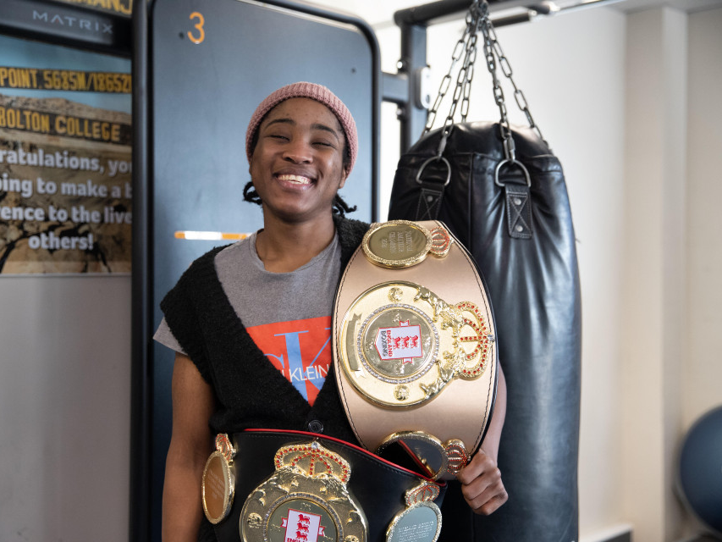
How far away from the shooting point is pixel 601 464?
3480 millimetres

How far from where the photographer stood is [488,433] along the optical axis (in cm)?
107

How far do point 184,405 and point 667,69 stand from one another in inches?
127

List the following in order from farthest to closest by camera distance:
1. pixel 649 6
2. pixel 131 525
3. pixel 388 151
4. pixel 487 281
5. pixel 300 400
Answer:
pixel 649 6 > pixel 388 151 > pixel 131 525 > pixel 487 281 > pixel 300 400

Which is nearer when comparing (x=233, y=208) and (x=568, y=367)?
(x=568, y=367)

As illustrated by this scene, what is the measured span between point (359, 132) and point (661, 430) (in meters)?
2.51

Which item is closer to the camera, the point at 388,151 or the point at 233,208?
the point at 233,208

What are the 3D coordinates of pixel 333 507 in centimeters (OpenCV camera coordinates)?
(-4, 31, 92)

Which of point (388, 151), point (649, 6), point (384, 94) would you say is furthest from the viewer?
point (649, 6)

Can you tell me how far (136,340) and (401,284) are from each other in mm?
657

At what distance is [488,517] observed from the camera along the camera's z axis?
1.20m

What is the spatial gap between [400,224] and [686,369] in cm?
311

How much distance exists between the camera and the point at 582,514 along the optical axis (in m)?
3.36

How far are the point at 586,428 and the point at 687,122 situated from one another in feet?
5.47

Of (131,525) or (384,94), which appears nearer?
(131,525)

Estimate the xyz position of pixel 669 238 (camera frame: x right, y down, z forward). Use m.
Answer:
(1.54, -0.16, 3.52)

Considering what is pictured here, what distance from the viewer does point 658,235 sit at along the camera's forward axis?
3467 mm

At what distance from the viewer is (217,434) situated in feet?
3.53

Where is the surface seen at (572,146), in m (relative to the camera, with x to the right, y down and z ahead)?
(0.98, -0.58, 3.26)

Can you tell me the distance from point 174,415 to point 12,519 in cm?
75

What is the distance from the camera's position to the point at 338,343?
98 cm

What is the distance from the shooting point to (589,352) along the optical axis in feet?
11.1

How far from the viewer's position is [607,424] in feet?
11.6
